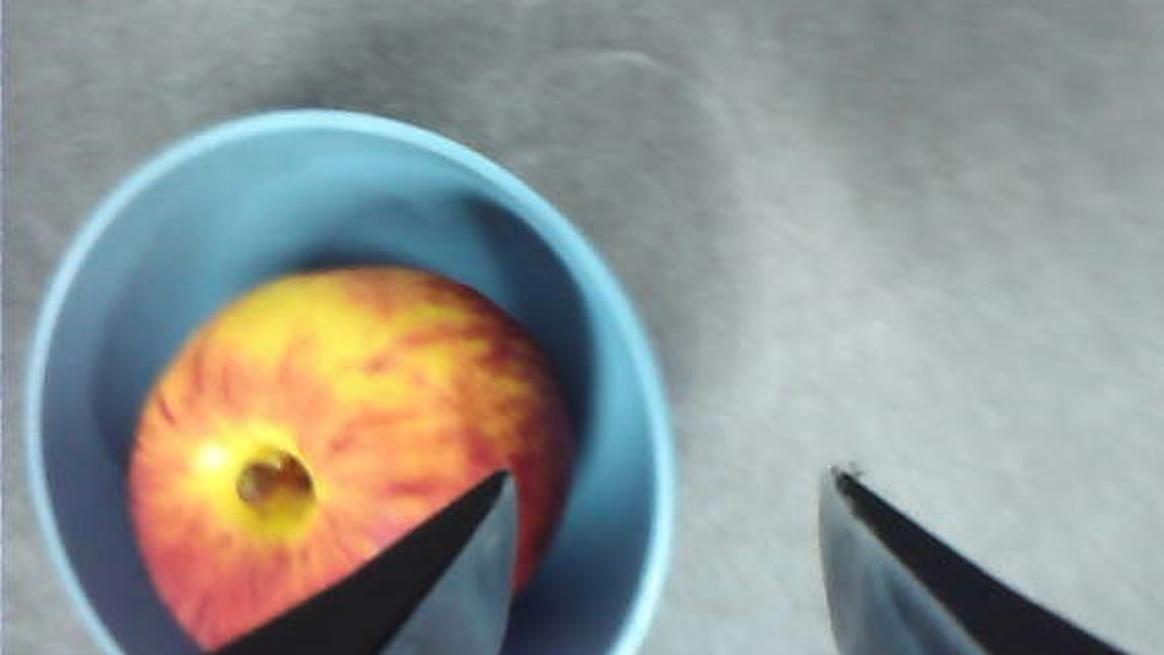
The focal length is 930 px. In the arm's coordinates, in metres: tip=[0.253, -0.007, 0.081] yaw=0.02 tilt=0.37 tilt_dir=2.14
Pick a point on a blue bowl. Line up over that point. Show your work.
Blue bowl: pixel (621, 443)
Where the gripper would land: (740, 411)
Offset right in the picture ≈ -0.018 m
Offset up in the picture ≈ -0.001 m
Picture right, in the arm's axes = (cos(yaw), sin(yaw)) = (cos(0.02), sin(0.02)) = (1.000, 0.020)
Picture up, in the arm's axes = (-sin(yaw), cos(yaw)) = (-0.020, 1.000)
Move = offset right × picture right + offset up × picture up = -0.018 × (1.000, 0.020) + (-0.001) × (-0.020, 1.000) = (-0.018, -0.001) m
New position = tip + move = (0.253, -0.007) + (-0.018, -0.001) = (0.235, -0.008) m
Length of the move = √((-0.018)² + (-0.001)²) = 0.018 m
Already lined up (within 0.02 m)? 0.018 < 0.02, so yes
